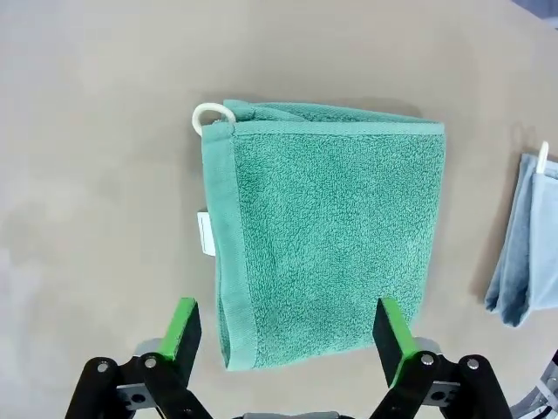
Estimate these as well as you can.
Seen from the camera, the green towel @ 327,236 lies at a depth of twenty-one centimetres.
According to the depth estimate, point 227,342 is twenty-one centimetres from the camera.
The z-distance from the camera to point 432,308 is twenty-eight centimetres.
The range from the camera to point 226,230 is nineteen centimetres.
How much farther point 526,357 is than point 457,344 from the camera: five centimetres.
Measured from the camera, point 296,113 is nineteen centimetres away.
